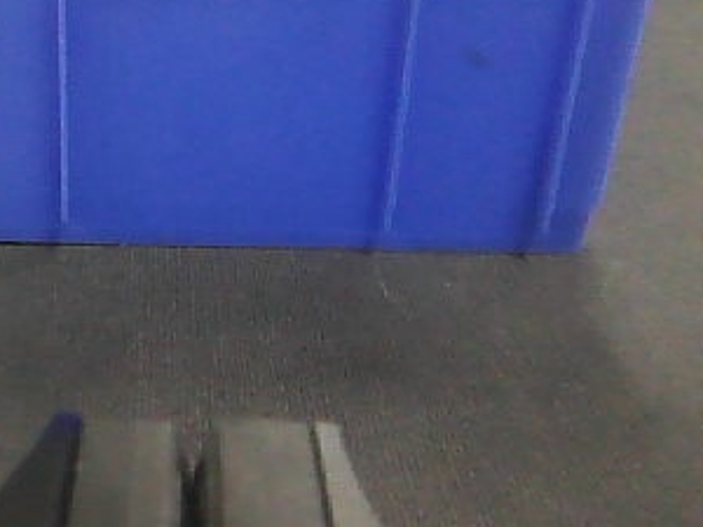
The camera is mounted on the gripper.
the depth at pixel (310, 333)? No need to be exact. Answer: 0.43 m
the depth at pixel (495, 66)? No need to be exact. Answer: 0.47 m
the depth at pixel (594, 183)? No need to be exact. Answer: 0.51 m
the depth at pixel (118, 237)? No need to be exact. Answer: 0.48 m
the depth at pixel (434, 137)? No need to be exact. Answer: 0.48 m
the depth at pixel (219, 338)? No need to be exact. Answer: 0.42 m
